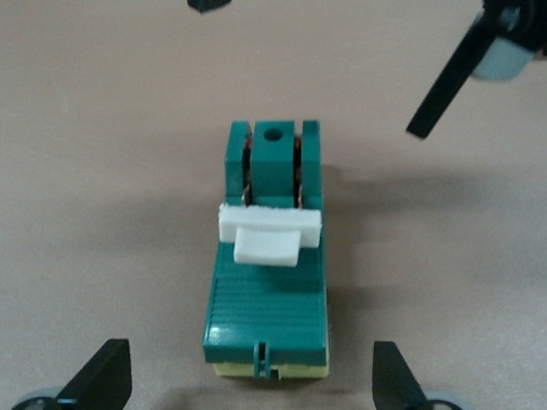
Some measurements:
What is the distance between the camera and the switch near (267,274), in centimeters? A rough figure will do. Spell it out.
Sixteen centimetres

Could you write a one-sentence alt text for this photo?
A small electrical component rests on a plain light surface, with black gripper parts visible around the edges.

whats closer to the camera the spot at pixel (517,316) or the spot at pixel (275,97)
The spot at pixel (517,316)

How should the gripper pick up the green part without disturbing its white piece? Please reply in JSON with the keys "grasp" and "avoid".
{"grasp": "hold the green body by its left and right sides with gentle pressure", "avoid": "pushing or pulling on the white piece"}

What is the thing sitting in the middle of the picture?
A green knife switch with a white handle

